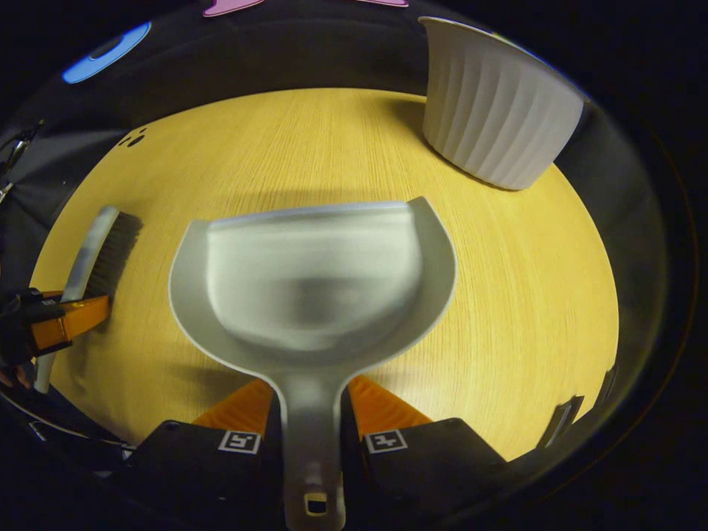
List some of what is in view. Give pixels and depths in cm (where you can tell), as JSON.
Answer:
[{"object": "white ribbed bin", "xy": [497, 111]}, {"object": "broom", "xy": [94, 247]}, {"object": "white dustpan", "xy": [313, 285], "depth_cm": 16.6}]

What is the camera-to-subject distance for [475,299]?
18.5 cm

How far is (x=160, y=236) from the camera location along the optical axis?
19.1cm

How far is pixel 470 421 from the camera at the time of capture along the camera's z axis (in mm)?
138

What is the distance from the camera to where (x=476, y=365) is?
0.16 m

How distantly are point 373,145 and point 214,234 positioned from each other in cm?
22.6

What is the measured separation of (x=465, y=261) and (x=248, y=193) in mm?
229

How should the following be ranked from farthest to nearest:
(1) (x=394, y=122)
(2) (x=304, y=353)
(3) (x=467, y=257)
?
(1) (x=394, y=122)
(3) (x=467, y=257)
(2) (x=304, y=353)

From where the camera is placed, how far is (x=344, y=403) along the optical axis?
0.09 m

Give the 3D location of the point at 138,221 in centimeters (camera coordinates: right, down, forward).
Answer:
(-26.0, -6.6, 19.5)

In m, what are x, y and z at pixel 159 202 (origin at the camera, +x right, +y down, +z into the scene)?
(-0.236, -0.094, 0.211)

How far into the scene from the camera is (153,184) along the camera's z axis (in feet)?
0.73

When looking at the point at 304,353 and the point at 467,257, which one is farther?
the point at 467,257

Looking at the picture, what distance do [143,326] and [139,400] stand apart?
0.09 m

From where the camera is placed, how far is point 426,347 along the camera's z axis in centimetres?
16.5

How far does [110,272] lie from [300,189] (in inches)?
9.64

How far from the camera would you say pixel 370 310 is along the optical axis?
159 millimetres
